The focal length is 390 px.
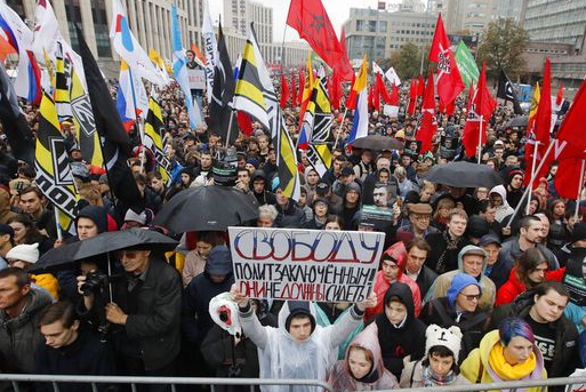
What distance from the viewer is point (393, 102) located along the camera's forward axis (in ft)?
59.9

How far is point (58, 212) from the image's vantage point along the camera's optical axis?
4.92m

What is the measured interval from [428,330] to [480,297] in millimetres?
977

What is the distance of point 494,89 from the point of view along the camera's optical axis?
177ft

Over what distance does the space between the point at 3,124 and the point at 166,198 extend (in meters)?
2.56

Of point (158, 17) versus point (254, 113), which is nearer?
point (254, 113)

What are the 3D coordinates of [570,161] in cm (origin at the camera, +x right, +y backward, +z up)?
(388, -511, 48)

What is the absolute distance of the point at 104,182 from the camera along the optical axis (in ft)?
24.2

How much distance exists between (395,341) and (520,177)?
488 centimetres

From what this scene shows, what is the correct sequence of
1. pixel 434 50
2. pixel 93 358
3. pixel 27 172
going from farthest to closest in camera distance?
pixel 434 50
pixel 27 172
pixel 93 358

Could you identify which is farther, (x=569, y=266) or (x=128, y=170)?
(x=128, y=170)

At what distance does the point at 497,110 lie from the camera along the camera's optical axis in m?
28.4

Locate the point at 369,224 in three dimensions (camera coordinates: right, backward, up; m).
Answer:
(0.98, -4.88, -0.36)

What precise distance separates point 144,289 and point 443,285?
8.63 ft

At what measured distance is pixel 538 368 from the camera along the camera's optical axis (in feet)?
8.26

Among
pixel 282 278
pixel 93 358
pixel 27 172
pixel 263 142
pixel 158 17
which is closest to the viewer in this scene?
pixel 282 278

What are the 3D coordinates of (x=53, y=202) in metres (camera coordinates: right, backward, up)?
(-2.65, -4.69, -0.07)

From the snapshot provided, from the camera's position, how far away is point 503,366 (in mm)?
2492

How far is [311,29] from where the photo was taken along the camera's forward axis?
22.7 ft

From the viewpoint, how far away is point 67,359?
2.89 meters

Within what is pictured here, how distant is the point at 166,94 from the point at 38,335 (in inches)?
1258

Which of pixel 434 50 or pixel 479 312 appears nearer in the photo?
pixel 479 312

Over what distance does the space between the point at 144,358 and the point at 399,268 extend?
2215 millimetres
